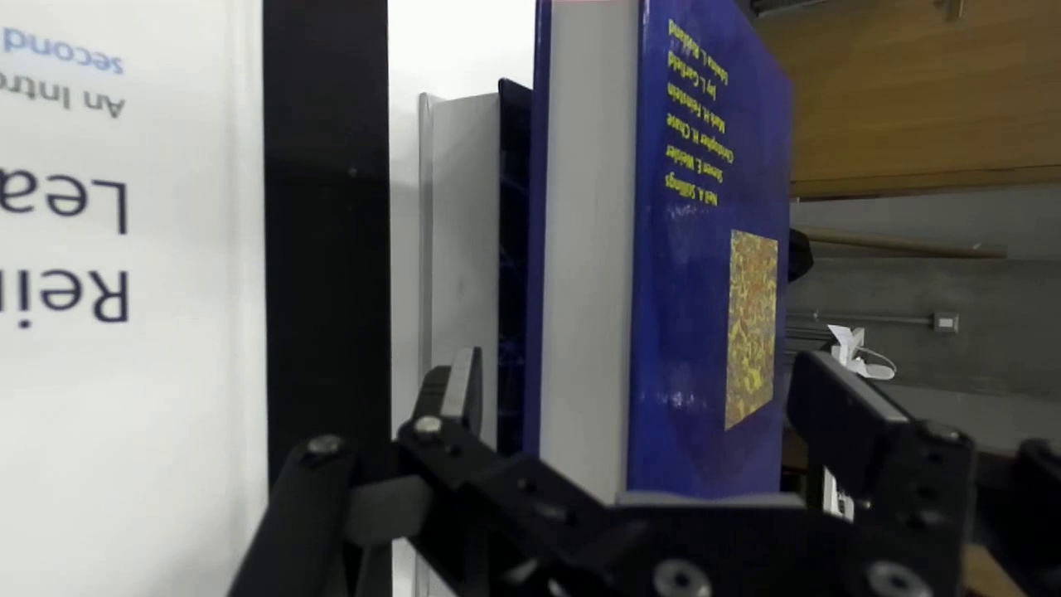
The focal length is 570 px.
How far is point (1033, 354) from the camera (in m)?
2.39
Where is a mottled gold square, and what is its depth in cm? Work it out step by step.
Pixel: (753, 249)
Opposite edges: (749, 414), (754, 235)
Apparent size = √((754 - 749)² + (414 - 235)²) = 179 px
Physical size ≈ 7.4 cm
Depth = focal length · physical size / apparent size = 570 · 7.4 / 179 = 23.6 cm
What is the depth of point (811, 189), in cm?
322.6
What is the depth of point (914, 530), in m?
0.08
